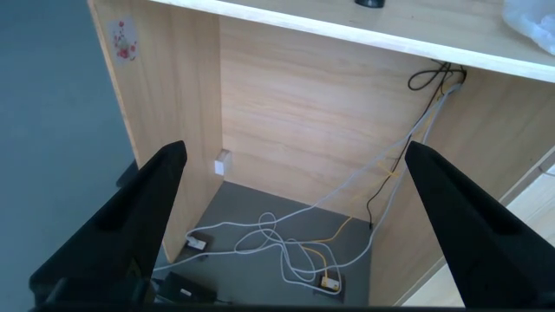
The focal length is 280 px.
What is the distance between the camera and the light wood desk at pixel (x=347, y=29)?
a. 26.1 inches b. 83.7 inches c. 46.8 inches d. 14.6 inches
d
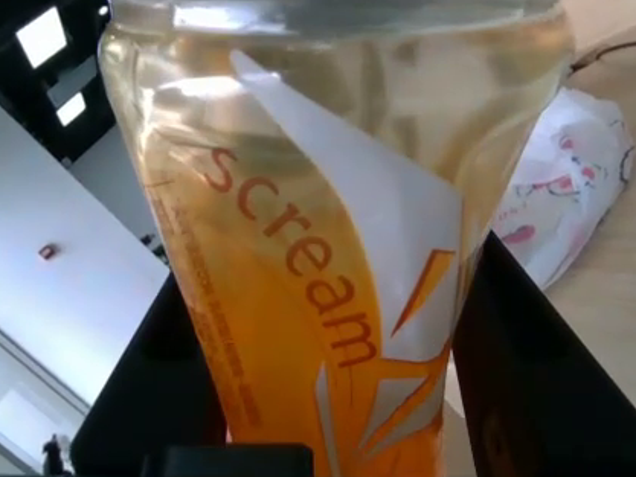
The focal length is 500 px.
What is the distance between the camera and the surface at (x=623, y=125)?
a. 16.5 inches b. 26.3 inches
a
